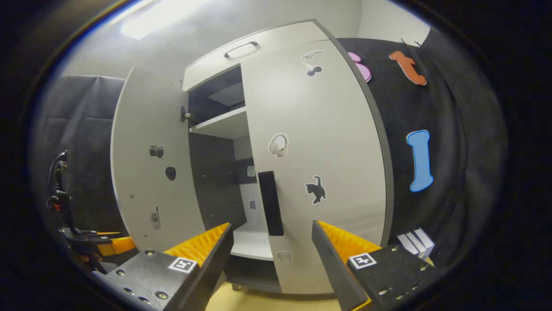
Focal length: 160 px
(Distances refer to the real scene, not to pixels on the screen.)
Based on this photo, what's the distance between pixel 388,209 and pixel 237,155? Around 22.5 in.
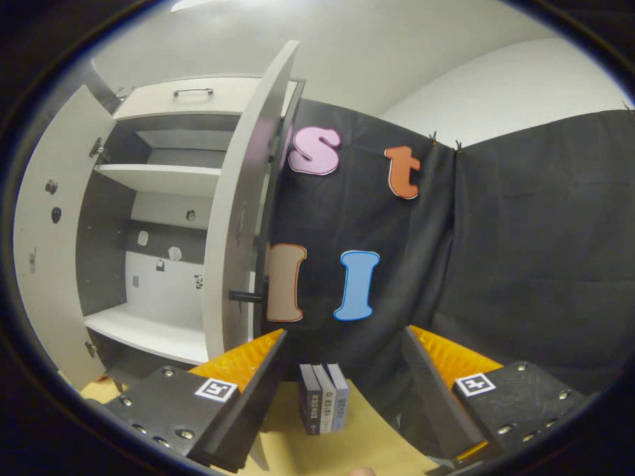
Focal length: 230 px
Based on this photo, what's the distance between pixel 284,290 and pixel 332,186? Around 18.0 in.
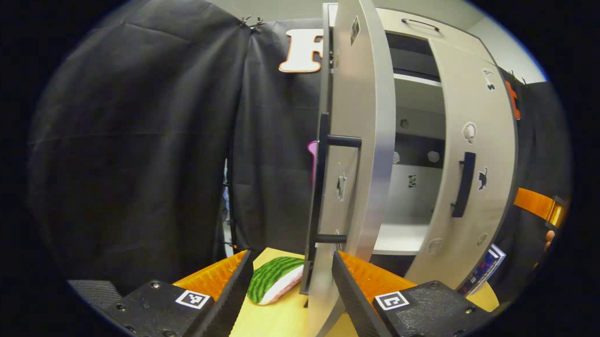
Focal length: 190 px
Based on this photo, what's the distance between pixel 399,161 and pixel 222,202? Around 30.0 in.
